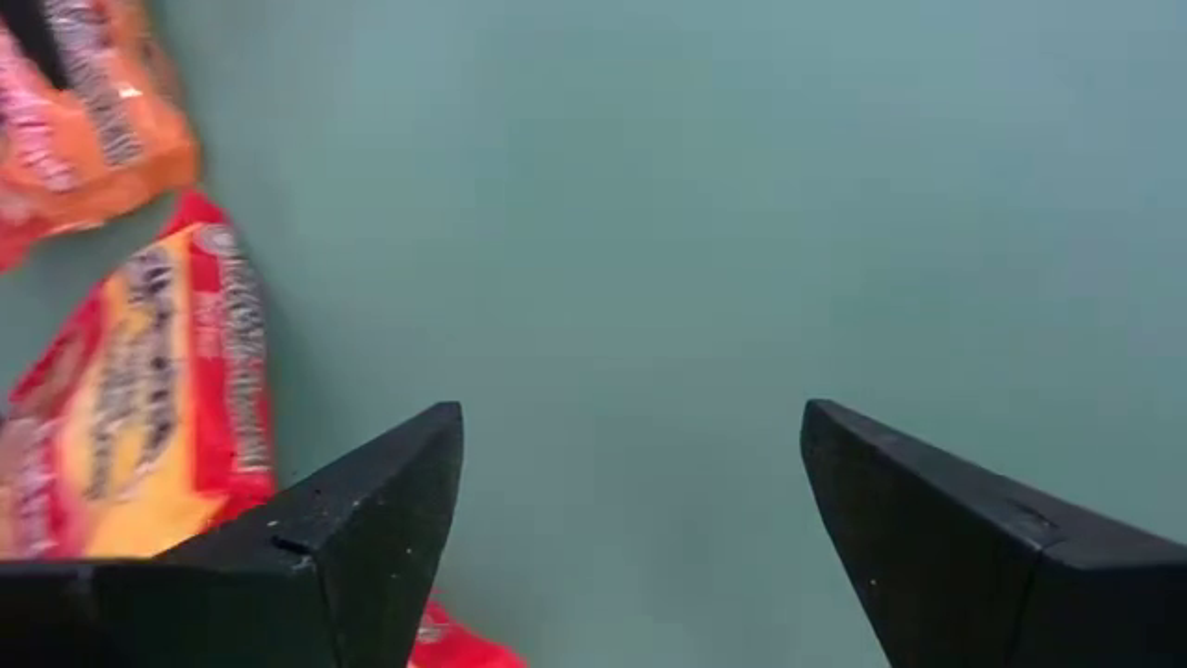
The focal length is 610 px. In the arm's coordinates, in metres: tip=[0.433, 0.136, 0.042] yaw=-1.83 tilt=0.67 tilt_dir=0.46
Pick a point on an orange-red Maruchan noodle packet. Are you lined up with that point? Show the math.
Orange-red Maruchan noodle packet: at (134, 433)
Going straight down, the gripper lands at: (701, 433)
Gap right in the image ≈ -0.128 m
Gap up in the image ≈ -0.002 m
Image right, in the arm's axes = (cos(yaw), sin(yaw)) = (cos(-1.83), sin(-1.83)) = (-0.256, -0.967)
Image up, in the arm's axes = (-sin(yaw), cos(yaw)) = (0.967, -0.256)
Move = gap right * image right + gap up * image up = -0.128 * (-0.256, -0.967) + (-0.002) * (0.967, -0.256) = (0.031, 0.124) m
Target = tip + move = (0.433, 0.136) + (0.031, 0.124) = (0.464, 0.260) m
Distance to move = sqrt(0.031^2 + 0.124^2) = 0.128 m
Lined up (within 0.02 m)? 0.128 >= 0.02, so no
